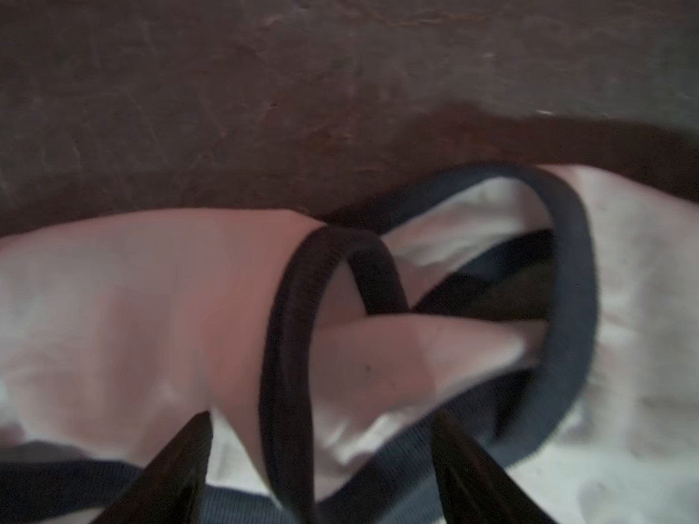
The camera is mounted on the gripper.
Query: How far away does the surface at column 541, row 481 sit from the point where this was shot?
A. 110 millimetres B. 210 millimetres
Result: A
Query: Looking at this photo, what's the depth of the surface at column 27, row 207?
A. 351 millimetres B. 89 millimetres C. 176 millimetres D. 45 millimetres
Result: B
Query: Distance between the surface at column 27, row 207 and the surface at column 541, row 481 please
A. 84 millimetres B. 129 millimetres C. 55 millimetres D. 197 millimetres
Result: D
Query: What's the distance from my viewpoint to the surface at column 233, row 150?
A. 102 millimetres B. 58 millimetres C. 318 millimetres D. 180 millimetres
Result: A
